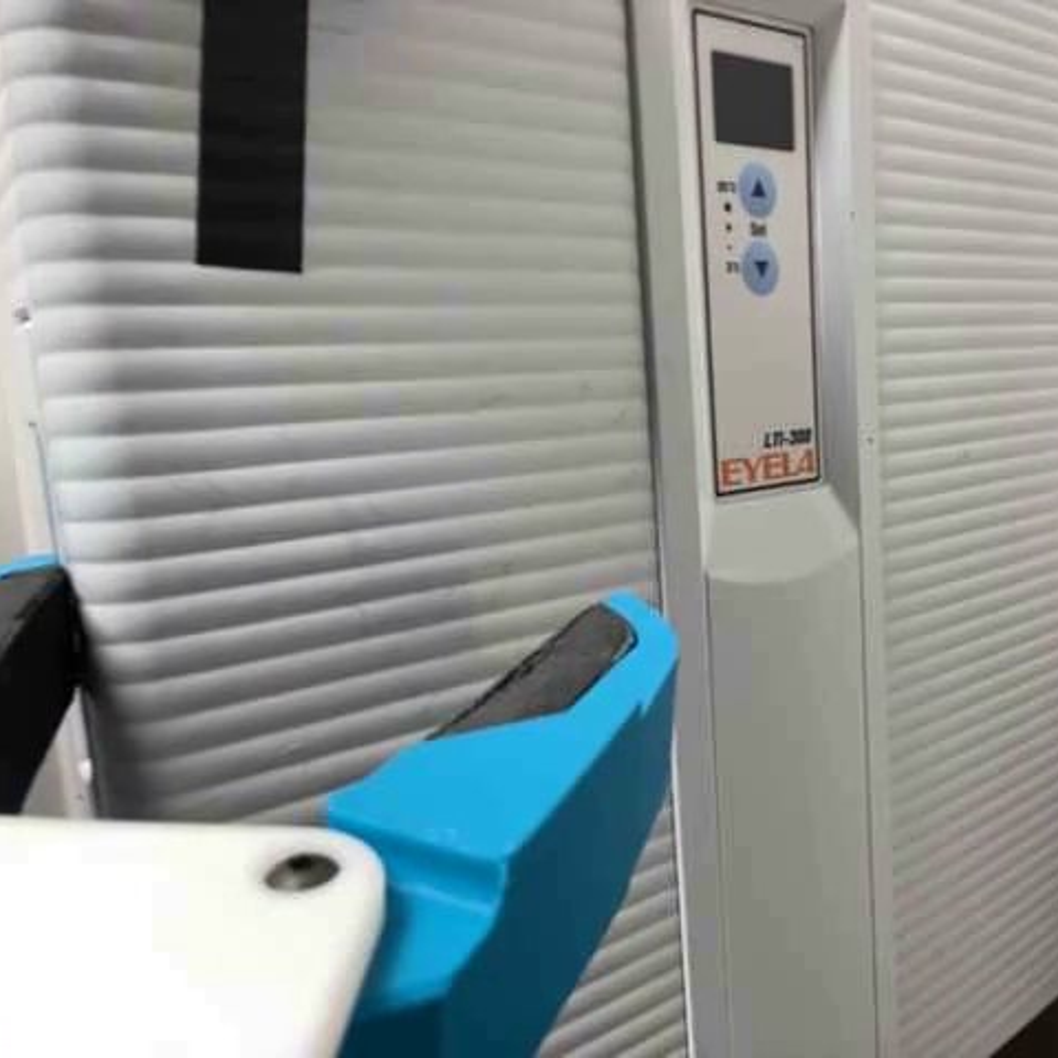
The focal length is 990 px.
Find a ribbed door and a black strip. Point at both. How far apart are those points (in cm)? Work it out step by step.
Ribbed door: pixel (349, 422), depth ~ 15.1 cm
Black strip: pixel (254, 133), depth ~ 14.0 cm
Difference in the image plane ~ 4.0 cm
Depth difference = 15.1 - 14.0 = 1.1 cm
Distance = sqrt(difference in the image plane**2 + depth difference**2) = sqrt(4.0**2 + 1.1**2) = 4.1 cm
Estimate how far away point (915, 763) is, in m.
0.225
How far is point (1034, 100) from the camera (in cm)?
22.7
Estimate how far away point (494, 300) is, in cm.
16.2
